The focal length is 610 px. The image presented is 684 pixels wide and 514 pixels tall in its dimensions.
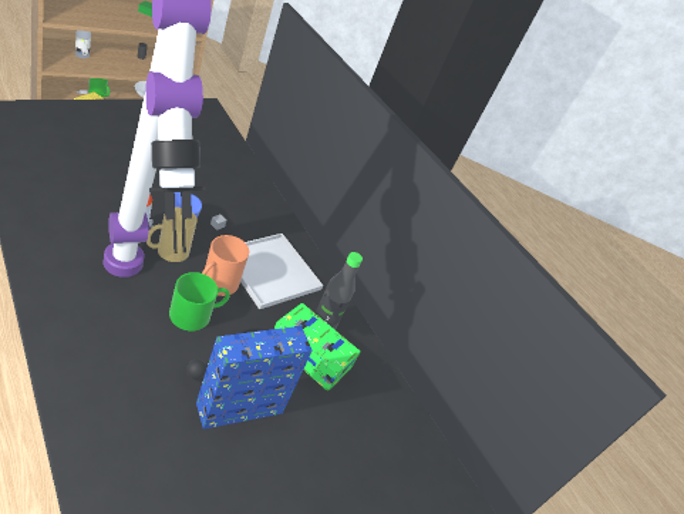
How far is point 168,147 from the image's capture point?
89.0 centimetres

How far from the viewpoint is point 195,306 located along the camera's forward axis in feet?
4.151

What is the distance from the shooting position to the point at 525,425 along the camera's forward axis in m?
1.378

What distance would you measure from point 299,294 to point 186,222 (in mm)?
321

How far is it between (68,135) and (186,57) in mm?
924

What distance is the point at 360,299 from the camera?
5.925 ft

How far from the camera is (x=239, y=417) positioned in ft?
3.912

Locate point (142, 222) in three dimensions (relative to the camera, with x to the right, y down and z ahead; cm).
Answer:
(-43.3, -7.4, 129.4)

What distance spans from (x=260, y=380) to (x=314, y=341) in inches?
8.99

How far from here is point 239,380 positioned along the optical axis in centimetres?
109.3

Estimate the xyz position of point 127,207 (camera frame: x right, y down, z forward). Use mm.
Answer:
(-441, -102, 1218)

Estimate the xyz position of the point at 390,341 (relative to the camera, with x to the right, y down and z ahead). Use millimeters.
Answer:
(129, 229, 1720)

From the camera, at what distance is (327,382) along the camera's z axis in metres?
1.315

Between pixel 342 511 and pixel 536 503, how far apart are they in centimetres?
48.5

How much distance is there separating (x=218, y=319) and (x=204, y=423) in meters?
0.267

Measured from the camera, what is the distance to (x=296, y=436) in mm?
1227

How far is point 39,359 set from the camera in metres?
1.151
